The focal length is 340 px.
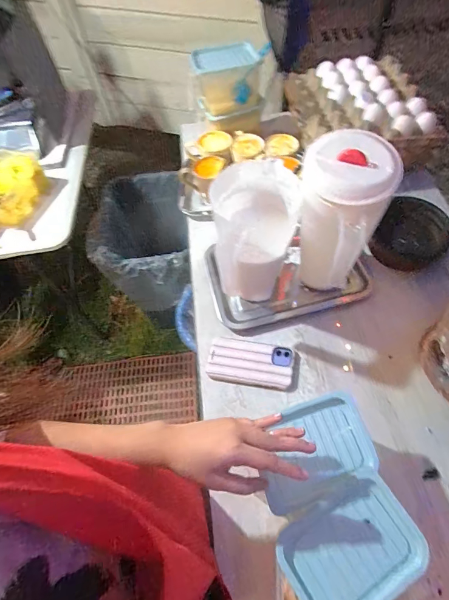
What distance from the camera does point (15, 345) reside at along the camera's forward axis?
140.2cm

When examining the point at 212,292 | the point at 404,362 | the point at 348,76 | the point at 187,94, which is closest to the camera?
the point at 404,362

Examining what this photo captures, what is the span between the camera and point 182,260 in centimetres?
104.0

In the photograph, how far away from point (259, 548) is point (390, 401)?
0.299 meters

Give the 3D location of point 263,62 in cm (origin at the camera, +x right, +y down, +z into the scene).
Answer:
(9.0, -51.7, 74.2)

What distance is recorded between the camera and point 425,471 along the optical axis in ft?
1.628

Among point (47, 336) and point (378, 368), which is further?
point (47, 336)

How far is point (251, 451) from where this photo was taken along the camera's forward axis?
1.168ft

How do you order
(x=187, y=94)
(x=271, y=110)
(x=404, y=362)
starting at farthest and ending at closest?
(x=187, y=94) > (x=271, y=110) > (x=404, y=362)

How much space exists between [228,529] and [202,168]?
0.693 meters

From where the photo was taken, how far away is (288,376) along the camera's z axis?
58.2cm

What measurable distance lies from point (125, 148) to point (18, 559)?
4.718 feet

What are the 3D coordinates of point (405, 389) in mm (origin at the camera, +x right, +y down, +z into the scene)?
(308, 150, 551)

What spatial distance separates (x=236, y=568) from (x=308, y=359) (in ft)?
1.063

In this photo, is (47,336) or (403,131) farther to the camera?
(47,336)

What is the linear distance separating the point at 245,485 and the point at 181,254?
30.07 inches

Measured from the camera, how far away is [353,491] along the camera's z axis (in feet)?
1.306

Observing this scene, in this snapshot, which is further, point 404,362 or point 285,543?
point 404,362

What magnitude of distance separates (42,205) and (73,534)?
0.948m

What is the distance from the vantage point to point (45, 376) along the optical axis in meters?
1.415

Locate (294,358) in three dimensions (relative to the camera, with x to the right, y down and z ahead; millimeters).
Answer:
(129, 104, 603)

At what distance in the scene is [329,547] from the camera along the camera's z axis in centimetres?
38.2

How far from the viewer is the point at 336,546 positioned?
0.382 meters
